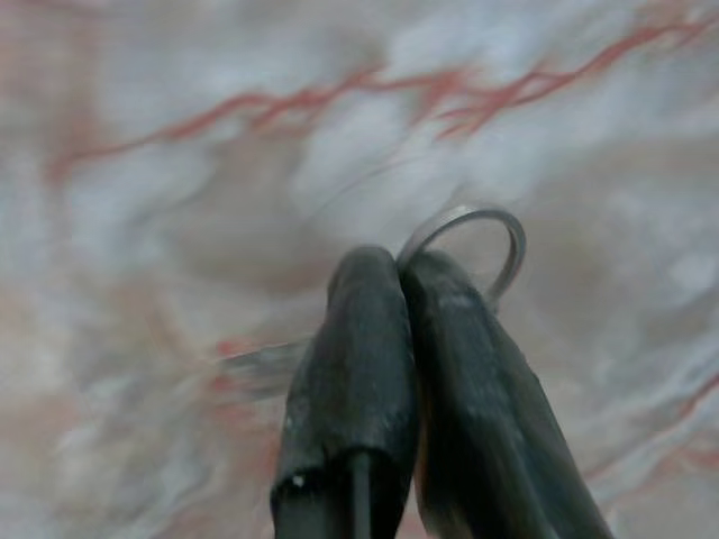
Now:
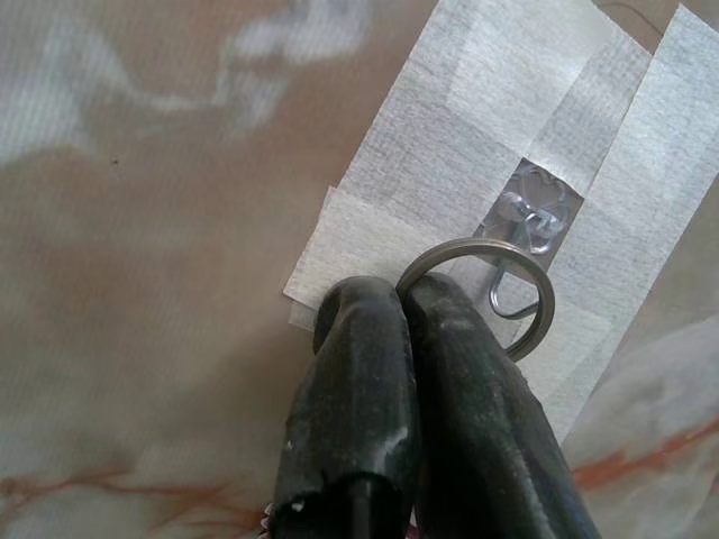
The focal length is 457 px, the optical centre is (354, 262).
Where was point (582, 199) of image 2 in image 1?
out of view
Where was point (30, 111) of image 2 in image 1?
out of view
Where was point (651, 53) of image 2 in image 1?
out of view
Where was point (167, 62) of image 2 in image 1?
out of view
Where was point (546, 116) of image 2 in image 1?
out of view
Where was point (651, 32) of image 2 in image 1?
out of view
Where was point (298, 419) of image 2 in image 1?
on the gripper
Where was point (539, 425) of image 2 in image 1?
on the gripper
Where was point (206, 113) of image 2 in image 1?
out of view
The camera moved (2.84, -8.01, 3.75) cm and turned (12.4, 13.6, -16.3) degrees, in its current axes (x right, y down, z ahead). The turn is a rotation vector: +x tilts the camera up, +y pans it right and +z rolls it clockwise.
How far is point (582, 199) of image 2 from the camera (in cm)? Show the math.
Match in image 1: out of view, so can't triangulate
Depth by eye ≈ 11.9 cm
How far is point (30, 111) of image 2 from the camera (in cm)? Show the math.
Match in image 1: out of view, so can't triangulate
Depth by eye ≈ 8.8 cm
